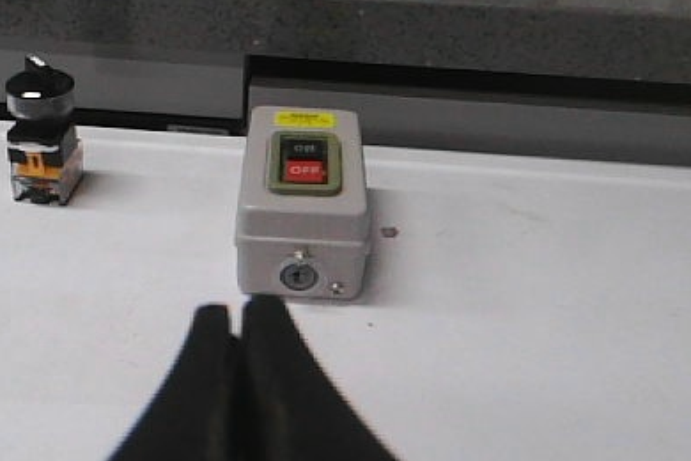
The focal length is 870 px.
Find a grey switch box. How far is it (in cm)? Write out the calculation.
Location: (302, 238)
Edge pixels: (239, 198), (367, 206)
Apparent size = sqrt((367 - 239)^2 + (206 - 198)^2) = 128 px
Physical size: about 5.5 cm
Depth = focal length * physical size / apparent size = 870 * 5.5 / 128 = 37.4 cm
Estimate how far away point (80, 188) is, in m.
0.477
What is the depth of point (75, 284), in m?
0.405
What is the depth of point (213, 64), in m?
0.523
